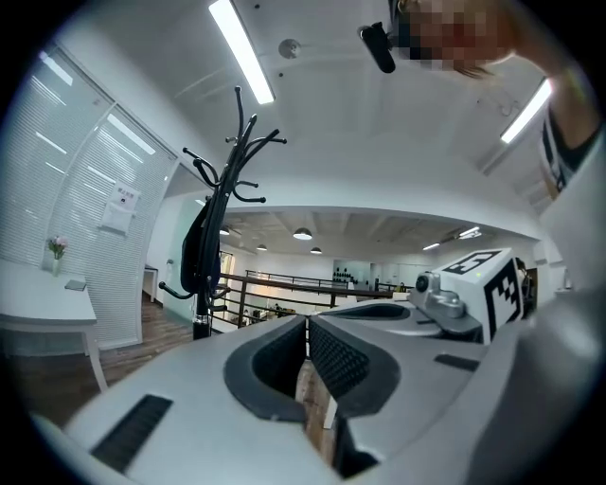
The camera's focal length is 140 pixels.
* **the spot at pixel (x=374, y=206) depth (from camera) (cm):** 185
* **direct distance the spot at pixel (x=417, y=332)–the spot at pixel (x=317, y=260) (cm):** 561
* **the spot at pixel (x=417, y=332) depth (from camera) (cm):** 8
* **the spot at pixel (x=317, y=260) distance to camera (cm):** 564
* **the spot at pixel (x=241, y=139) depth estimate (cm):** 42
